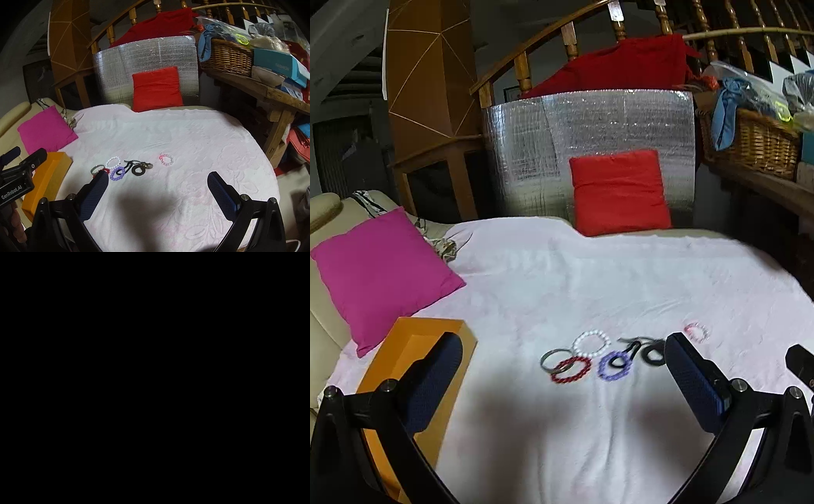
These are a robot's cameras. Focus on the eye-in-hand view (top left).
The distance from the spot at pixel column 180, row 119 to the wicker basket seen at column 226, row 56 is 0.493 metres.
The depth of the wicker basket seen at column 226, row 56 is 0.491 metres.
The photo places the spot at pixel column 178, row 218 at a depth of 0.239 metres.
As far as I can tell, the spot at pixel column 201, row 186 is 0.301 metres from the camera.
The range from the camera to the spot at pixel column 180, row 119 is 0.643 metres.
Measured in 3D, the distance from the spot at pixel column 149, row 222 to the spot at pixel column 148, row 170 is 0.171 metres.
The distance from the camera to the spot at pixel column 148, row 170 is 0.377 metres.
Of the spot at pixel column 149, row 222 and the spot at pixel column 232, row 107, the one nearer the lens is the spot at pixel column 149, row 222.
